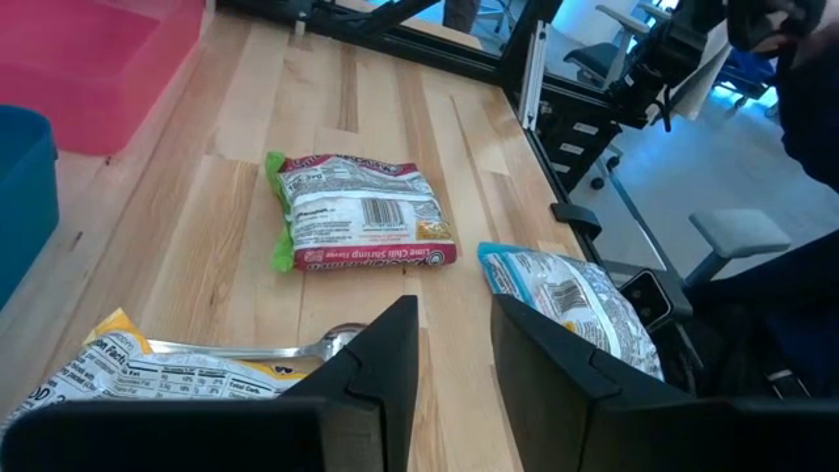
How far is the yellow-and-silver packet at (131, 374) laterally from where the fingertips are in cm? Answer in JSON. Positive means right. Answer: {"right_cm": -14.0}
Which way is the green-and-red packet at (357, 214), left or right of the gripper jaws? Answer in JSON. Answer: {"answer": "left"}
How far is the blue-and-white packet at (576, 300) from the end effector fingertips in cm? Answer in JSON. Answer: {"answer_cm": 22.8}
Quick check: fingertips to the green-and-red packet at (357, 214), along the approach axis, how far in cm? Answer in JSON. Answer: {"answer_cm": 19.2}
